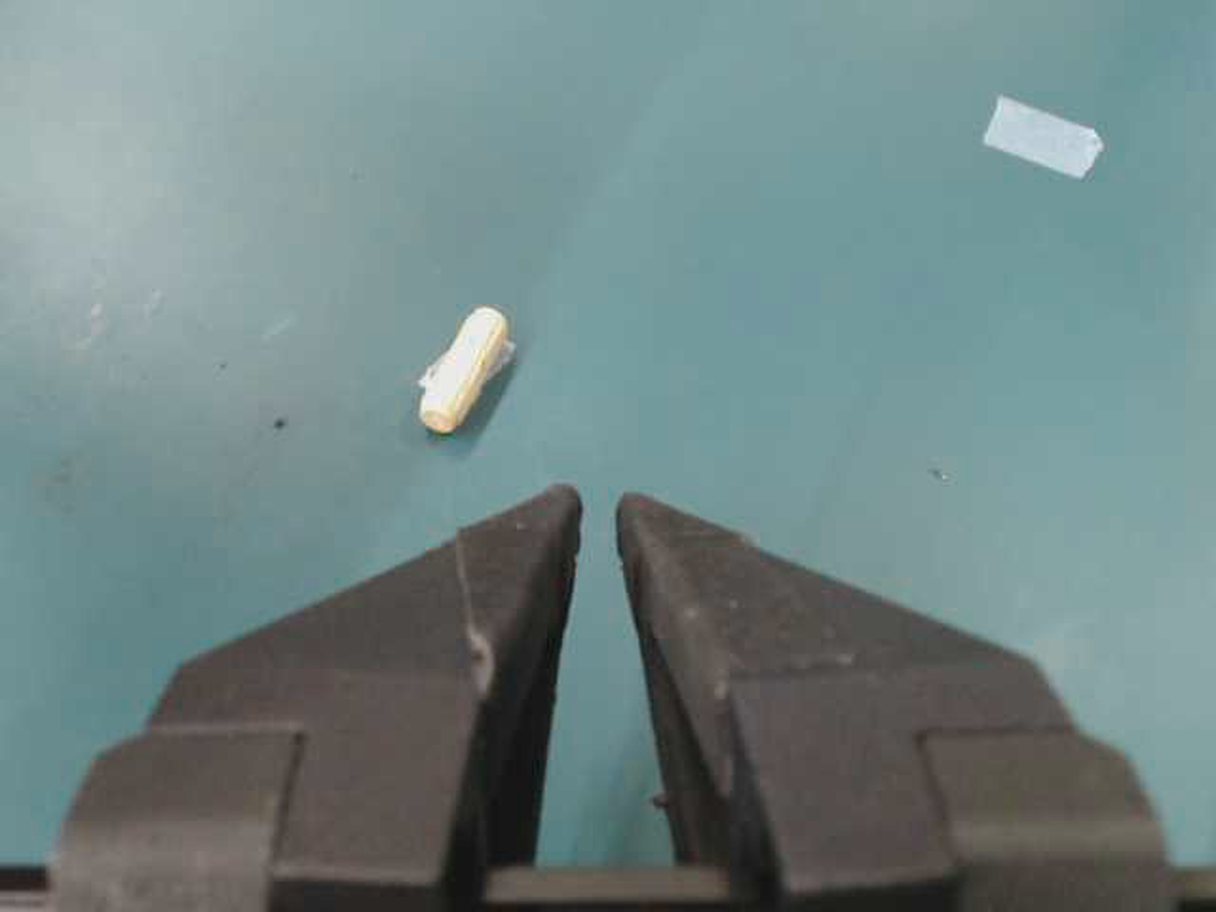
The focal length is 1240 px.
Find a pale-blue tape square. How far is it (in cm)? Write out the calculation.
Location: (1044, 139)
Endpoints: (990, 120), (1099, 159)
Size in the image = sqrt((1099 - 990)**2 + (159 - 120)**2) = 116 px
True size ~ 2.6 cm
Distance from the camera = focal length * true size / size in the image = 1240 * 2.6 / 116 = 27.8 cm
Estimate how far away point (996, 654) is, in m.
0.093
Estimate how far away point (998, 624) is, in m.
0.213
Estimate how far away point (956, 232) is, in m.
0.259
